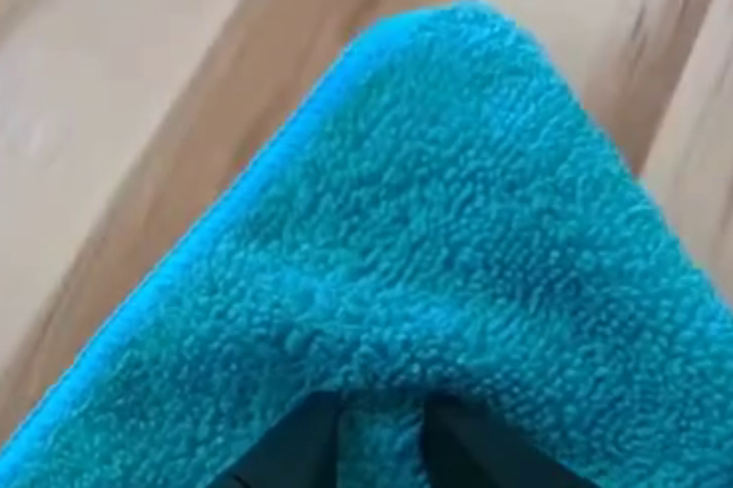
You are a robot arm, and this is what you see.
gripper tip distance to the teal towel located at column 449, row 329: 19 mm
